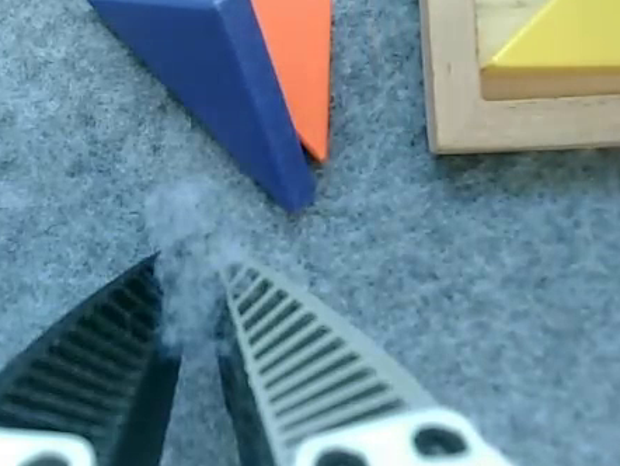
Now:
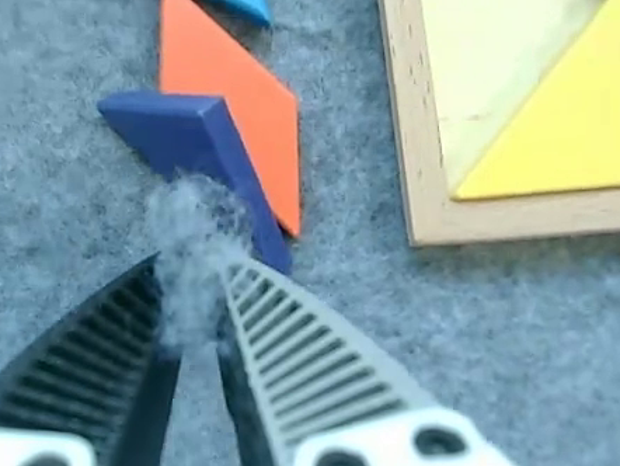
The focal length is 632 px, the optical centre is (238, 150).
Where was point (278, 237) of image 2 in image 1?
[300, 161]
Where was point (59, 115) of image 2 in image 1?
[41, 7]
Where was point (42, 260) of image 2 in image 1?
[18, 176]
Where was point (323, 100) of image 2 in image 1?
[360, 1]
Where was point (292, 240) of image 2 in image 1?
[316, 165]
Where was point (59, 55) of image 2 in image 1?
out of view
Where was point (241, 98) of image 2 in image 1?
out of view
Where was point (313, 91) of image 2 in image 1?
out of view
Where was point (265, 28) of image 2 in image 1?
out of view
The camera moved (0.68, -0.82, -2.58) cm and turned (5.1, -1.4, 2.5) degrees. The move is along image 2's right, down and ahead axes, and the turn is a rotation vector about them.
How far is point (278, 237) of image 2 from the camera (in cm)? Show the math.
Same point in image 1: (300, 161)
Lens distortion: small
Without the rotation = (300, 161) rotated by (-5.1, 1.4, -2.5) degrees = (318, 215)
Shift in x = 318 − 278 = 40 px
Pixels from centre = 318 − 238 = 80 px
Depth = (focal length × move right − pixels from centre × move ahead) ÷ shift = (632 × 0.68 − 80 × (-2.58)) ÷ 40 = (429.76 − (-206.4)) ÷ 40 = 636.16 ÷ 40 = 15.9 cm
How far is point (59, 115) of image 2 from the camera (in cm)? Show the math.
Same point in image 1: (41, 7)
Lens distortion: small
Without the rotation = (41, 7) rotated by (-5.1, 1.4, -2.5) degrees = (56, 74)
Shift in y = 74 − 115 = -41 px
Pixels from centre = 74 − 150 = -76 px
Depth = (focal length × move down − pixels from centre × move ahead) ÷ shift = (632 × (-0.82) − (-76) × (-2.58)) ÷ (-41) = (-518.24 − 196.08) ÷ (-41) = -714.32 ÷ (-41) = 17.4 cm
